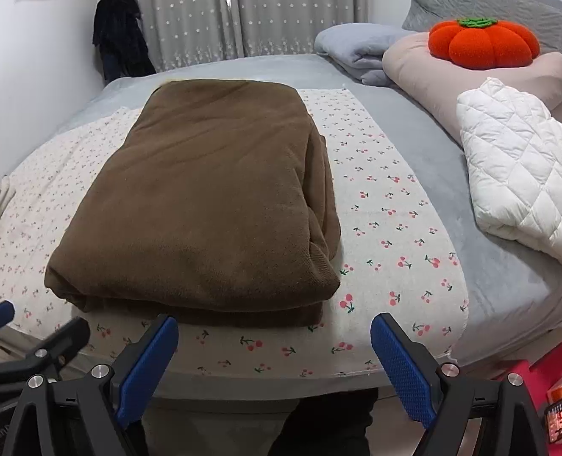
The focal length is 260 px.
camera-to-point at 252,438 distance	54 cm
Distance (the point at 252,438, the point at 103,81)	286 cm
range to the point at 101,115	80 cm
